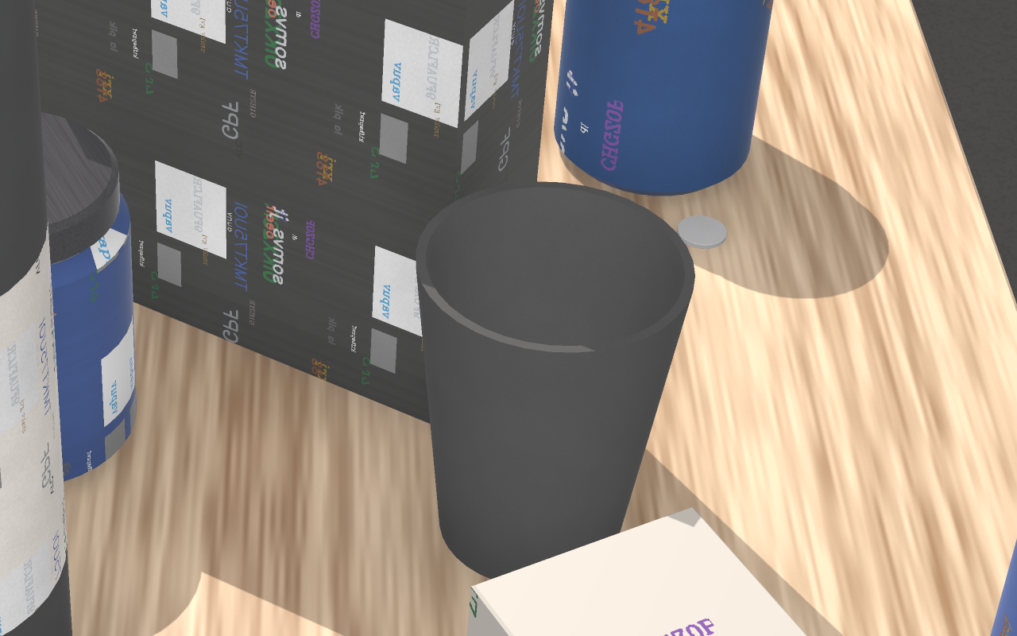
<question>the depth at the coin at pixel (701, 231)? Give it in cm.</question>
<answer>In this image, the depth of the coin at pixel (701, 231) is roughly 91.4 centimetres.</answer>
<question>How far away from the viewer does the cup at pixel (538, 407) sit? Give it in cm.</question>
<answer>The estimated depth of the cup at pixel (538, 407) from the camera is 70.6 centimetres.</answer>
<question>How far from the camera would you say pixel (527, 137) is? Give it in cm.</question>
<answer>Pixel (527, 137) appears at a camera distance of 80.1 centimetres.</answer>
